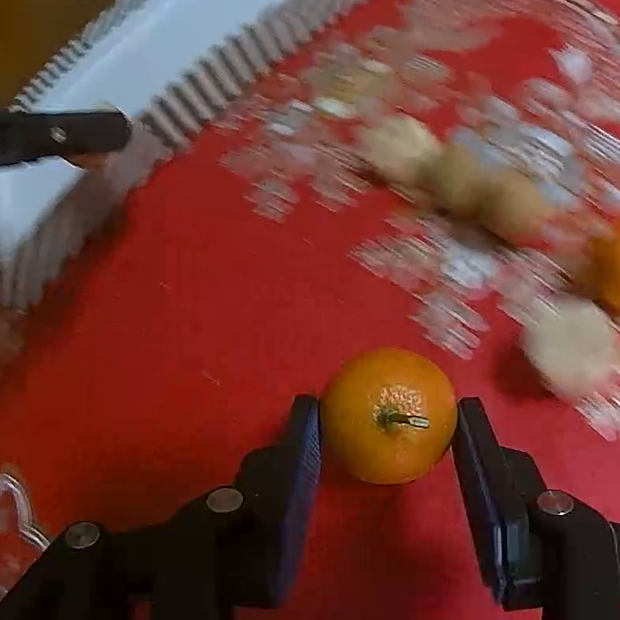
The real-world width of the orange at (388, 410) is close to 0.031m.
